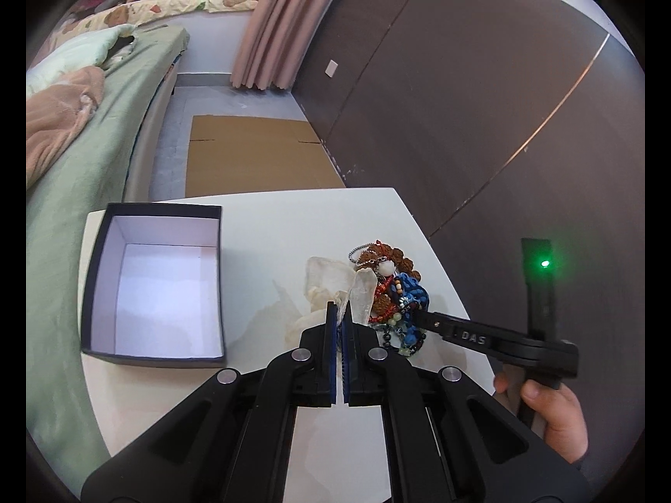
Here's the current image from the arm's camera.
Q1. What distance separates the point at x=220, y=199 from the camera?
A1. around 24.2 centimetres

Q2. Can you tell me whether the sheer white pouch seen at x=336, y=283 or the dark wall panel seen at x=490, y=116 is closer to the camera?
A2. the sheer white pouch

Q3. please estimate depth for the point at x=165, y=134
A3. around 80.8 centimetres

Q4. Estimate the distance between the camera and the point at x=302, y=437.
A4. around 15.0 centimetres

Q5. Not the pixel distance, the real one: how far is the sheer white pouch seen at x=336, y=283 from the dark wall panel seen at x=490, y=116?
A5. around 67.6 centimetres

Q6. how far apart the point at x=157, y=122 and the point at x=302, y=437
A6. around 99.1 centimetres

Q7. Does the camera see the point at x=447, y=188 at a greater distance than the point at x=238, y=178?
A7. no

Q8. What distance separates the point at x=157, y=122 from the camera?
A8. around 60.0 centimetres

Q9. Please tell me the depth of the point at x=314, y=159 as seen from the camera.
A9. around 110.3 centimetres

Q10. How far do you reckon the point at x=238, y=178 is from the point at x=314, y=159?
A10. around 40.7 centimetres

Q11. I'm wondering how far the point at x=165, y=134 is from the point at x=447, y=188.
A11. around 120.3 centimetres

